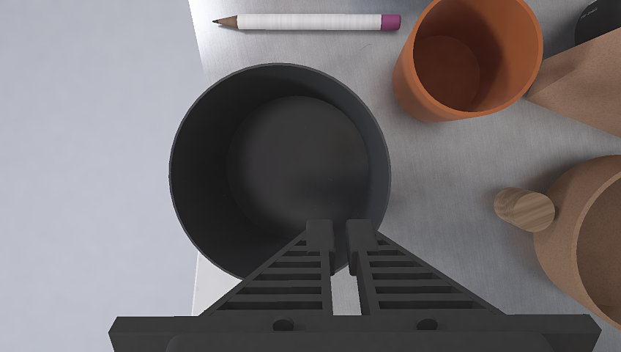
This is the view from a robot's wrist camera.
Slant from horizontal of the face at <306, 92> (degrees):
80°
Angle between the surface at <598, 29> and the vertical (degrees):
1°
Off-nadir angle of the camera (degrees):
7°
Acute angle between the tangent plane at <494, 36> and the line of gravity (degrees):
1°
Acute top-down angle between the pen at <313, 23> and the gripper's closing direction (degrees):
2°
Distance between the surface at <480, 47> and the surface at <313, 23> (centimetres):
11 cm
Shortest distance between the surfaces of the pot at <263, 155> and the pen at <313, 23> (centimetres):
4 cm
